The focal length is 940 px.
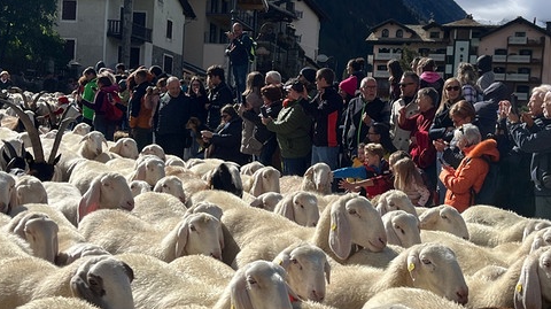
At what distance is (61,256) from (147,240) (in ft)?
2.71

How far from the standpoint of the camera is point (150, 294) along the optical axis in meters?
5.92

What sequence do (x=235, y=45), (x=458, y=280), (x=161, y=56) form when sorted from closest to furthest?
(x=458, y=280)
(x=235, y=45)
(x=161, y=56)

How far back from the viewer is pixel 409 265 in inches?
242

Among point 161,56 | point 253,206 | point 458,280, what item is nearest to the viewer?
point 458,280

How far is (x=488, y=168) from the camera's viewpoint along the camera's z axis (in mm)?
10287

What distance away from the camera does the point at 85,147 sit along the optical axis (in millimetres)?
13381

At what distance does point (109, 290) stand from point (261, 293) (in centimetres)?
84

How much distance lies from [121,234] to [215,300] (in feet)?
7.68

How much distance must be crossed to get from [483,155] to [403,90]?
7.23 feet

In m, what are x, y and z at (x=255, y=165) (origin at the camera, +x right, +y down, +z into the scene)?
(-0.26, 0.15, 12.45)

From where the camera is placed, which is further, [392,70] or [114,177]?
[392,70]

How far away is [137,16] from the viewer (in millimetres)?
60599

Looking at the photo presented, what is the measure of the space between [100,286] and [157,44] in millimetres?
56798

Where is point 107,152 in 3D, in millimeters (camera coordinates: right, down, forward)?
(-2441, -28, 13898)

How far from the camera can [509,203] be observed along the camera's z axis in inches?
430

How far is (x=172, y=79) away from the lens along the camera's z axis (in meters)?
15.7

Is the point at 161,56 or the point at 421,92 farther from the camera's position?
the point at 161,56

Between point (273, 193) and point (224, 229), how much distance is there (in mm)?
2090

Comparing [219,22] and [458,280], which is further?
[219,22]

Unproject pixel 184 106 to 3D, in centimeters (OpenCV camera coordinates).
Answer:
(-152, -80, 1592)

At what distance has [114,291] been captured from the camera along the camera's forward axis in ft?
17.4

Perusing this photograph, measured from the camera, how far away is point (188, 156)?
1767 centimetres
